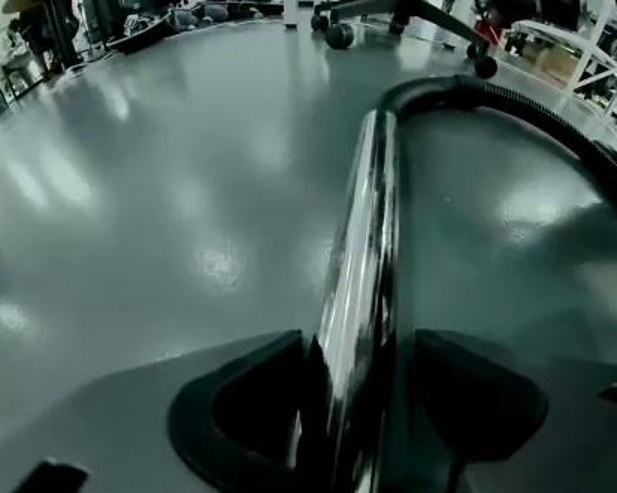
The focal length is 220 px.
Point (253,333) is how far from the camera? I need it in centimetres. Approx. 13.5 cm
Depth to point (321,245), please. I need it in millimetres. Approx. 149 mm
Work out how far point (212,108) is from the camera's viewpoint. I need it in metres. Approx. 0.270 m
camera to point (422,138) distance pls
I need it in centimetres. Approx. 20.6 cm
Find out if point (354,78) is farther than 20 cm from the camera Yes
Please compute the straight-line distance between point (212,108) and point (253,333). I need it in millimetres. Approx. 288 mm
